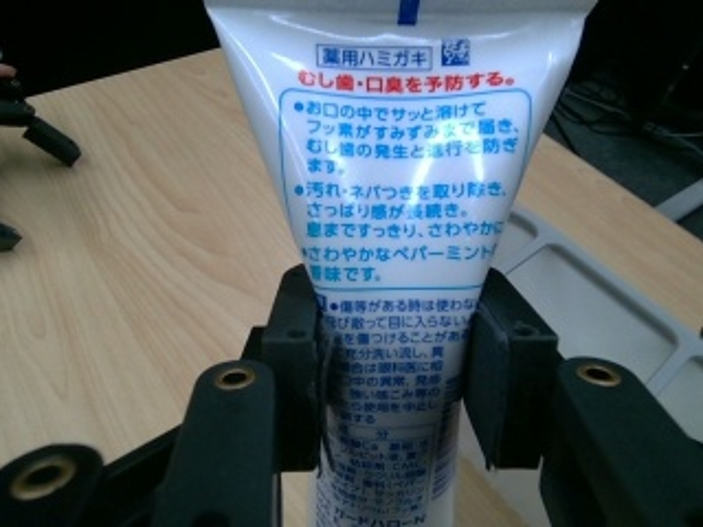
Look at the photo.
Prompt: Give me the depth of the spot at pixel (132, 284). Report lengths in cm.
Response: Around 33.4 cm.

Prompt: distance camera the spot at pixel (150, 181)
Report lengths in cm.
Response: The camera is 39.8 cm from the spot at pixel (150, 181).

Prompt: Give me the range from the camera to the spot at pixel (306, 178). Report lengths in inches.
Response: It's 2.9 in away.

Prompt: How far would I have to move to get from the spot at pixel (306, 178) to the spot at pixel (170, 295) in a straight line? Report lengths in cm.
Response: Just about 28.5 cm.

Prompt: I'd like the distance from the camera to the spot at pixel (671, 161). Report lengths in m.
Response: It's 1.592 m away.

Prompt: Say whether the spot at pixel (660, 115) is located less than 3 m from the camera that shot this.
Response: Yes

